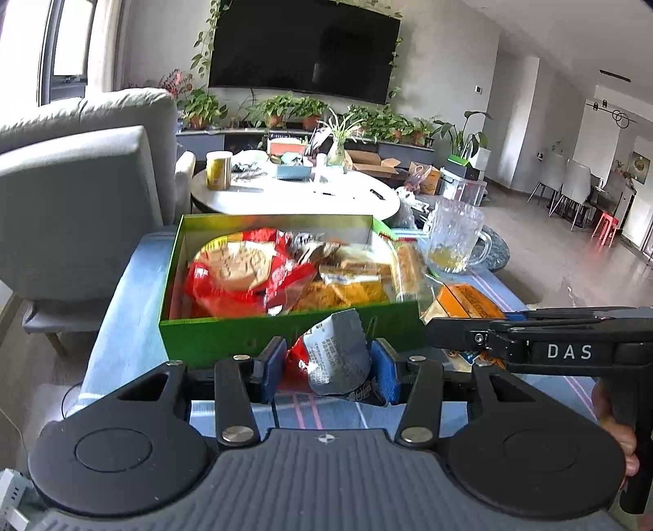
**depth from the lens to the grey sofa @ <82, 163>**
Around 34.2 centimetres.

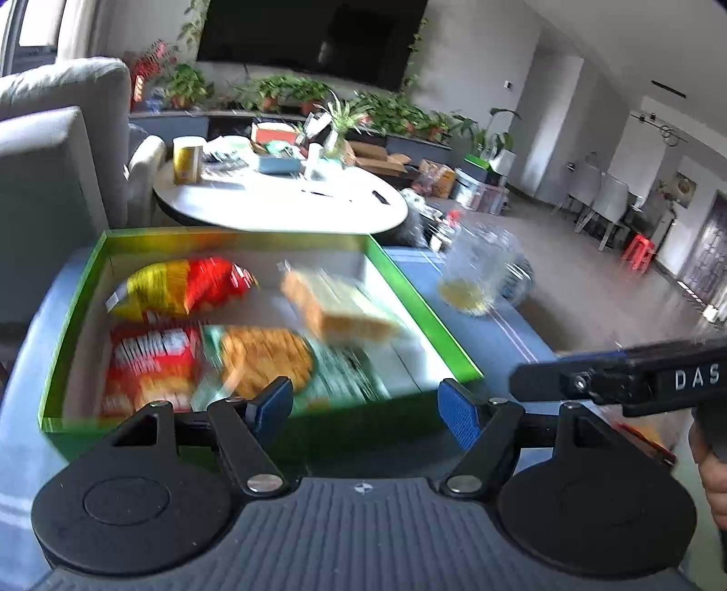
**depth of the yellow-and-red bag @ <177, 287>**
Around 24.2 centimetres.

